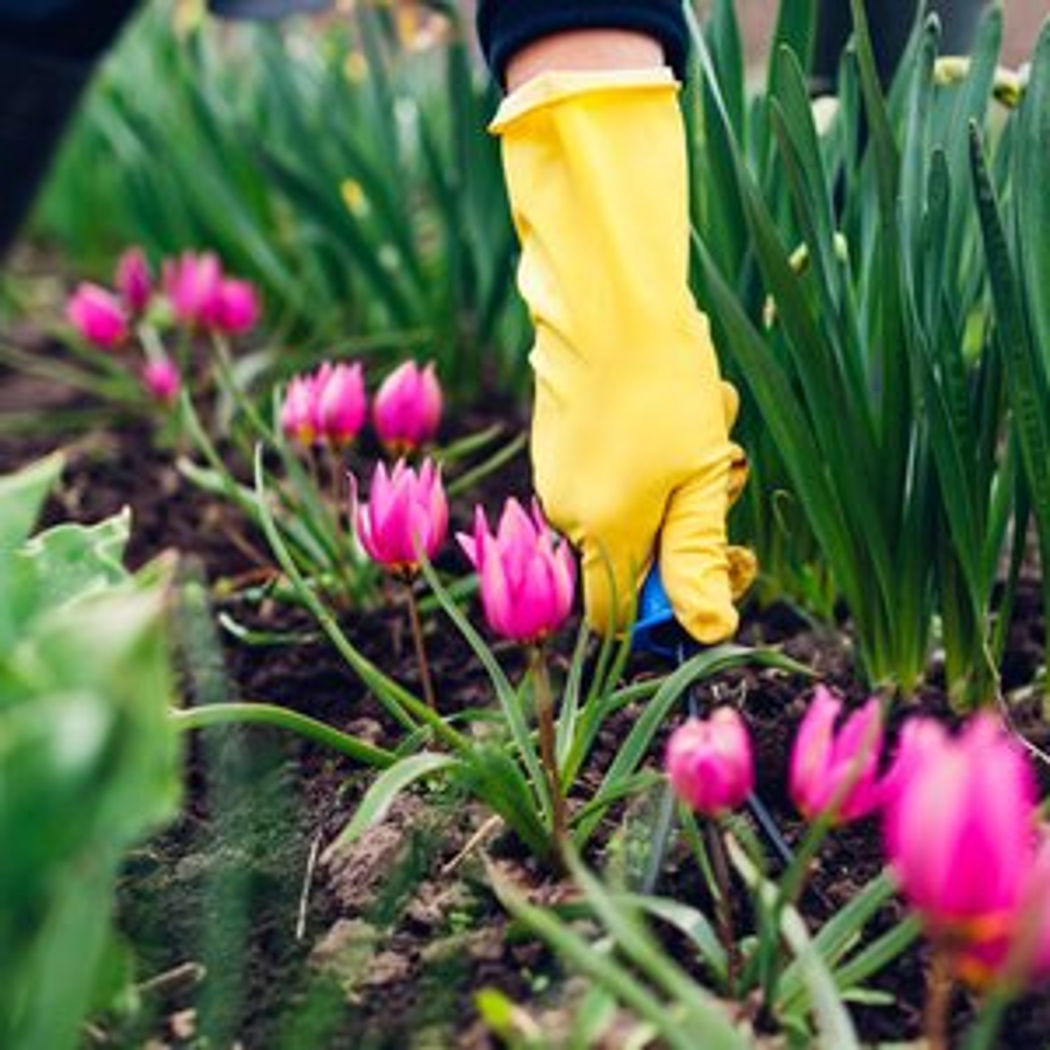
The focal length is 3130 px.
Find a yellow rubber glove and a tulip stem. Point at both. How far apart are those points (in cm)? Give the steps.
Yellow rubber glove: at (624, 341), depth ≈ 144.3 cm
Tulip stem: at (551, 754), depth ≈ 133.1 cm
Gap across the image ≈ 18.5 cm
Depth gap = 144.3 - 133.1 = 11.2 cm
Distance = sqrt(gap across the image^2 + depth gap^2) = sqrt(18.5^2 + 11.2^2) = 21.6 cm
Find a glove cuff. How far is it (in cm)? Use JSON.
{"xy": [575, 89], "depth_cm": 142.8}
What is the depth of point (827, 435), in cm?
149.4
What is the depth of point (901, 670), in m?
1.56
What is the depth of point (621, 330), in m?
1.44
